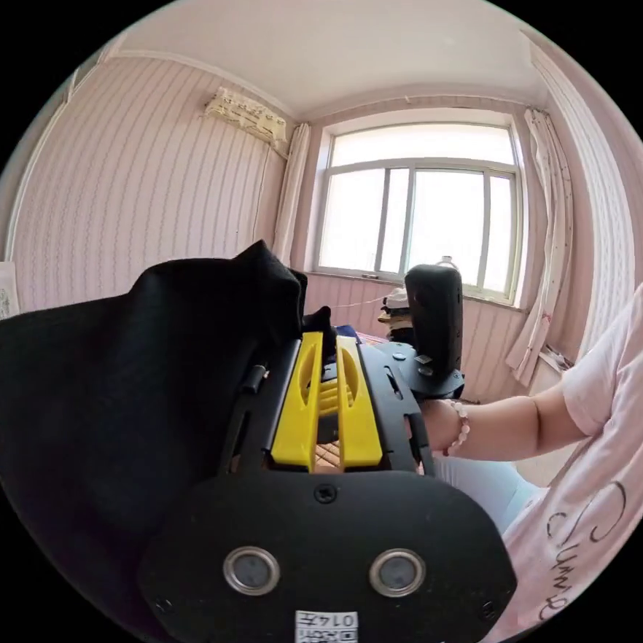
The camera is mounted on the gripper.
Next: the surface at [353, 189] or the surface at [464, 202], which is closer to the camera?
the surface at [464, 202]
Next: the surface at [318, 221] or the surface at [272, 434], which is closer to the camera?
the surface at [272, 434]
camera to the surface at [343, 149] distance pls
around 2.38 m
Can you measure the surface at [380, 248] to the surface at [272, 434]?
around 2.48 m
Determine whether the surface at [380, 248] is located at a distance greater than 3.3 m from the camera. (Y/N)
N
camera to the surface at [373, 270] distance pls
around 2.36 m
Please estimate how far the surface at [353, 189] lies from the surface at [318, 221].
around 0.65 m
